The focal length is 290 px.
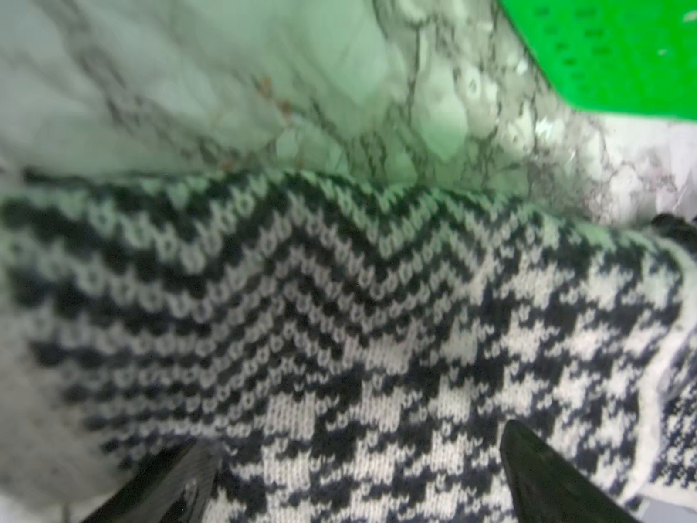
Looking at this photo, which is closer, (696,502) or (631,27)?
(631,27)

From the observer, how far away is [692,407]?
0.202m

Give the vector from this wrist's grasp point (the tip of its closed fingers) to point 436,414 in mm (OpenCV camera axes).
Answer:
(28, -4, 2)

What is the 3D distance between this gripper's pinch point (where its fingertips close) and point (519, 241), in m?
0.081

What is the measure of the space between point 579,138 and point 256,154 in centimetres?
15.7

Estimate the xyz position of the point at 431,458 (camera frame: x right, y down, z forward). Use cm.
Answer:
(2.8, 6.3, 9.8)

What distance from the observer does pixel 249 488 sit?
0.270ft

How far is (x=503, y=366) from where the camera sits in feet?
0.336

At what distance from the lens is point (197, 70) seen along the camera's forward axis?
0.072 m

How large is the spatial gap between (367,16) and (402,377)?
4.01 inches

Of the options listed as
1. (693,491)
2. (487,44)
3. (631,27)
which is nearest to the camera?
(631,27)

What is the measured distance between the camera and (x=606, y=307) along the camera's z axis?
11.1 centimetres

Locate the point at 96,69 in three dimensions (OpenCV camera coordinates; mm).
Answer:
(-54, -39, 64)

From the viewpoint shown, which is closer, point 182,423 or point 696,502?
point 182,423

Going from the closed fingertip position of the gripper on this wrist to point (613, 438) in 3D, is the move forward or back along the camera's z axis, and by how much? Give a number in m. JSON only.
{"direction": "forward", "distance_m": 0.034}

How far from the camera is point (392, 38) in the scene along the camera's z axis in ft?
0.298

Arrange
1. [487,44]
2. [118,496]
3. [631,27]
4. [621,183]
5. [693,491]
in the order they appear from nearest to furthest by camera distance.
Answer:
[118,496], [631,27], [487,44], [621,183], [693,491]

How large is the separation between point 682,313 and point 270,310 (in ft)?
0.570

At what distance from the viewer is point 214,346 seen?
73 millimetres

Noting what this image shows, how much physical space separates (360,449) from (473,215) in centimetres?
7.7

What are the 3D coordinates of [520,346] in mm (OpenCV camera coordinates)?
(62, 28, 103)

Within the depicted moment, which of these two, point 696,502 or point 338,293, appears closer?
point 338,293

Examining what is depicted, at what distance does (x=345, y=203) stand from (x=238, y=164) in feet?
0.103

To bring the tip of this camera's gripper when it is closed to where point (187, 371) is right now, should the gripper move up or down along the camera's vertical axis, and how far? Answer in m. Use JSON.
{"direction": "up", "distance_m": 0.027}

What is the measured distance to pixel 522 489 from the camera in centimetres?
8.0

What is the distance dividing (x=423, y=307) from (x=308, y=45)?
7.7 cm

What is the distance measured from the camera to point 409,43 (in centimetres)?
9.4
